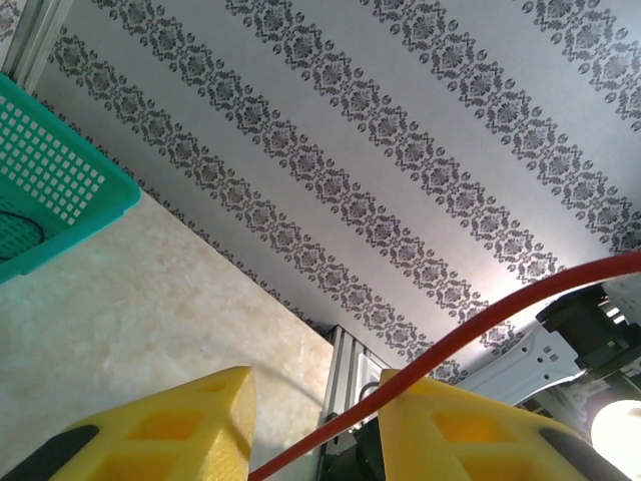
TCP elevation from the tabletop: 32.7 cm
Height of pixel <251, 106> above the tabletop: 21.5 cm
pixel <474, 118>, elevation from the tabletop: 43.5 cm
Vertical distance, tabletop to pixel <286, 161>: 18.4 cm
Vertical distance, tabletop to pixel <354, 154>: 27.1 cm
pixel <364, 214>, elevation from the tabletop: 20.5 cm
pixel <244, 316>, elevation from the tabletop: 0.0 cm
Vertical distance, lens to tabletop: 38.6 cm
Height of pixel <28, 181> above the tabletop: 2.8 cm
